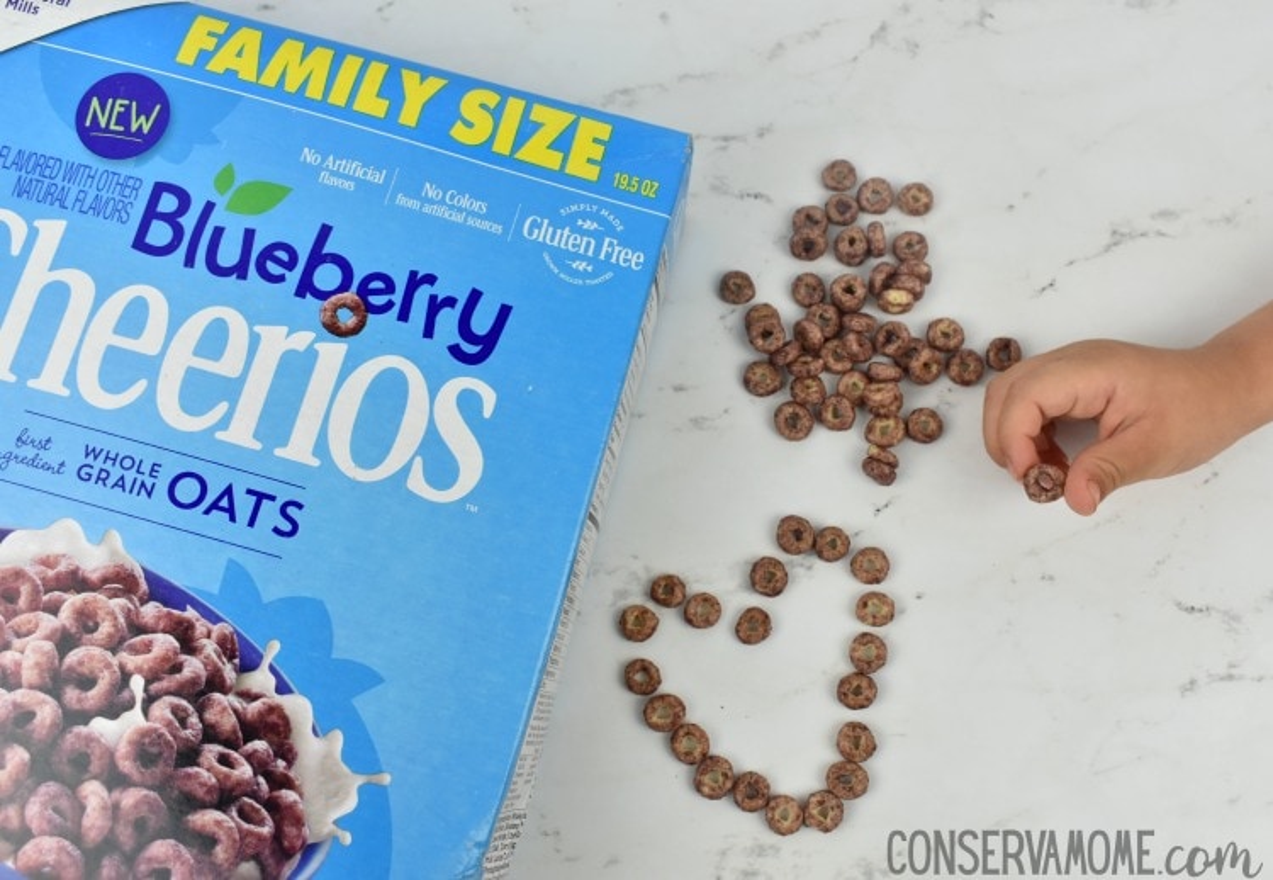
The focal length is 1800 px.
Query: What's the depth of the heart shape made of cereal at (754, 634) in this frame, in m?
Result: Approximately 0.593 metres.
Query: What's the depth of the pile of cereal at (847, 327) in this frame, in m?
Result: Approximately 0.608 metres.
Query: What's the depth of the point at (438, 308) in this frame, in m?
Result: Approximately 0.547 metres.
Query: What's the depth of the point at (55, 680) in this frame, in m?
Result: Approximately 0.521 metres.
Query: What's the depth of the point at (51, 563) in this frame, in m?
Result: Approximately 0.531 metres.
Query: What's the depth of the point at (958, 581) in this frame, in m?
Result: Approximately 0.602 metres.
